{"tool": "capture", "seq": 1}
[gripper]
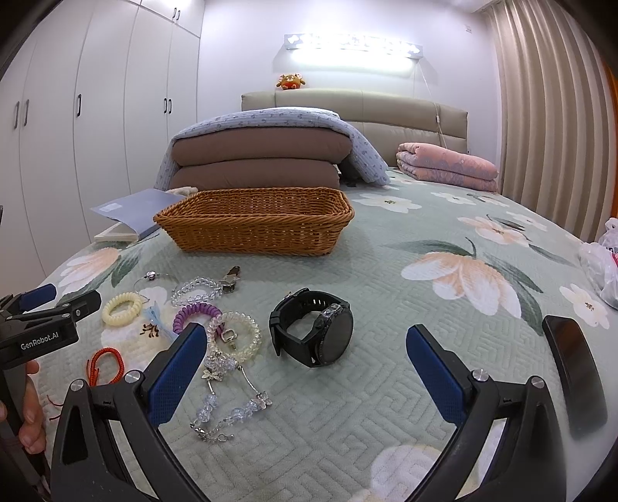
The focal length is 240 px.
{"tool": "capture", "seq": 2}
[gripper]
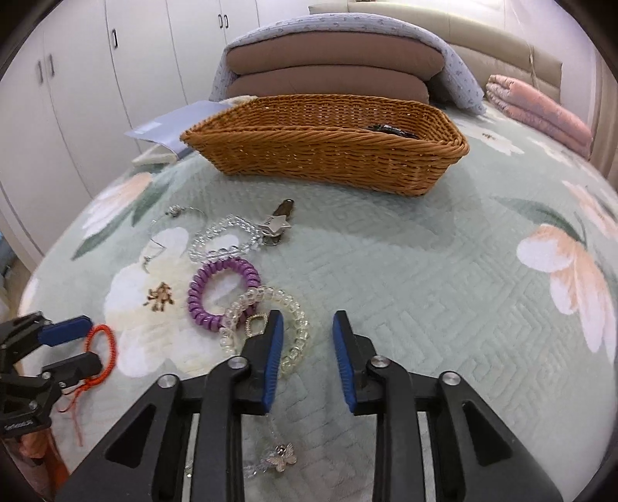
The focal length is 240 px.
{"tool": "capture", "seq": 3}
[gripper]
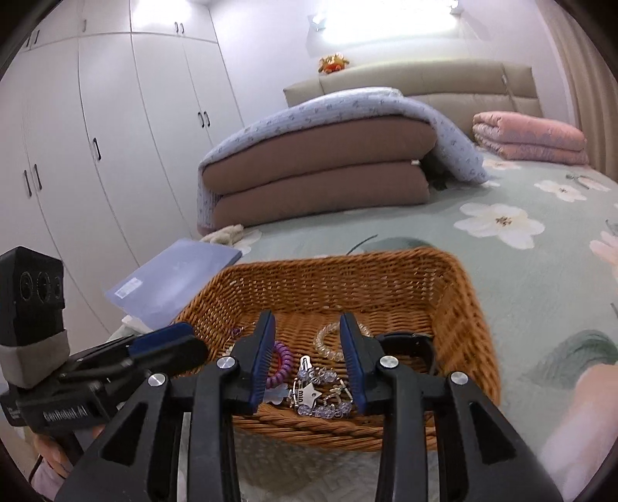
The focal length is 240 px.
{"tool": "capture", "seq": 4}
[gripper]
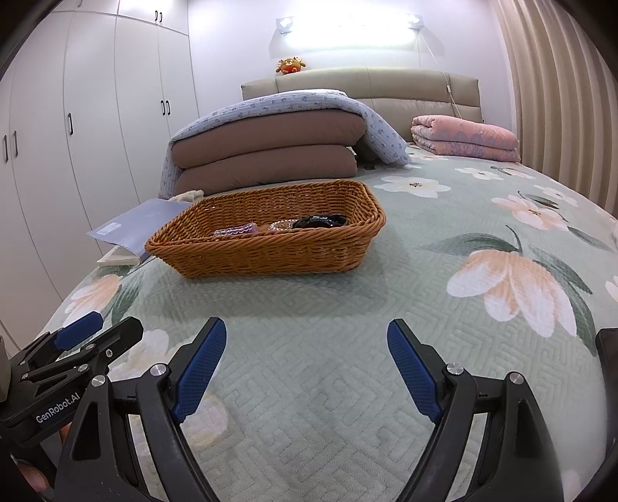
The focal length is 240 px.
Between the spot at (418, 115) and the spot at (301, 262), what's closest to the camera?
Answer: the spot at (301, 262)
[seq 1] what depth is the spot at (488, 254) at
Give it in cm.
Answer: approximately 33.3 cm
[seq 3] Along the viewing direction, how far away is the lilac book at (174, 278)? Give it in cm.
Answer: approximately 40.3 cm
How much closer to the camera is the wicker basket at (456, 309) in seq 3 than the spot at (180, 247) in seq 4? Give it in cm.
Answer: 6.7 cm
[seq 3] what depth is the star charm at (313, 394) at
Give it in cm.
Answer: approximately 16.5 cm
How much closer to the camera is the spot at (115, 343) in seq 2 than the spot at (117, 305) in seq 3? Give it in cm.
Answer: 19.6 cm
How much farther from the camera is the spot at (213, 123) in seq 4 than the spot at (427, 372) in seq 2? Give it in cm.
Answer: 51.2 cm
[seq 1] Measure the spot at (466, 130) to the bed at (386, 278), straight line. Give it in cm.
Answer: approximately 209.2 cm
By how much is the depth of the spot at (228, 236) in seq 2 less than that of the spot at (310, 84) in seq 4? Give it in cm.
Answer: 119.9 cm
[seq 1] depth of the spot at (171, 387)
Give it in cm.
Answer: approximately 6.7 cm
